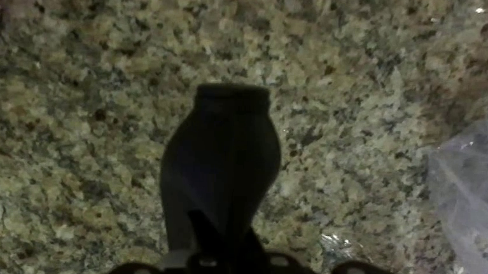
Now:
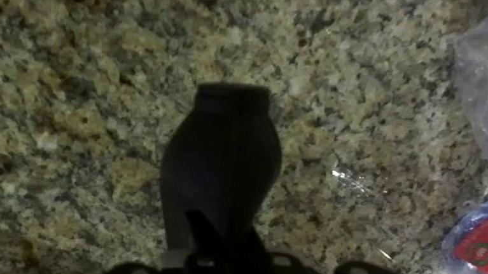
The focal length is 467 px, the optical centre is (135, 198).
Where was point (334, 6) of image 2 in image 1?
[323, 124]
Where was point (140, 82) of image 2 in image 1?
[149, 184]
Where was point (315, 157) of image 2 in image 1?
[302, 247]
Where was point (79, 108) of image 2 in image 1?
[95, 205]
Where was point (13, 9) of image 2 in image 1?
[43, 127]
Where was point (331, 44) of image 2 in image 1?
[318, 155]
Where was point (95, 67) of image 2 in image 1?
[111, 172]
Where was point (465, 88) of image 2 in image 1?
[437, 191]
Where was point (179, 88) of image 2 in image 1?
hidden
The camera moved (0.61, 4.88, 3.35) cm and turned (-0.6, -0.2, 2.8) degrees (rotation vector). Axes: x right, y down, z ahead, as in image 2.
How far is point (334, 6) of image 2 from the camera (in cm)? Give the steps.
Same point in image 1: (323, 124)
Lens distortion: small
Without the rotation = (323, 124) rotated by (0.6, 0.2, -2.8) degrees = (321, 110)
Shift in y = 110 − 6 = 104 px
Pixels from centre = 110 − 198 = -88 px
Depth = (focal length × move down − pixels from centre × move ahead) ÷ shift = (467 × 4.88 − (-88) × 3.35) ÷ 104 = (2278.96 − (-294.8)) ÷ 104 = 2573.76 ÷ 104 = 24.7 cm
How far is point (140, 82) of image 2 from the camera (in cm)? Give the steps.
Same point in image 1: (149, 184)
Lens distortion: small
Without the rotation = (149, 184) rotated by (0.6, 0.2, -2.8) degrees = (150, 178)
Shift in y = 178 − 82 = 96 px
Pixels from centre = 178 − 198 = -20 px
Depth = (focal length × move down − pixels from centre × move ahead) ÷ shift = (467 × 4.88 − (-20) × 3.35) ÷ 96 = (2278.96 − (-67)) ÷ 96 = 2345.96 ÷ 96 = 24.4 cm
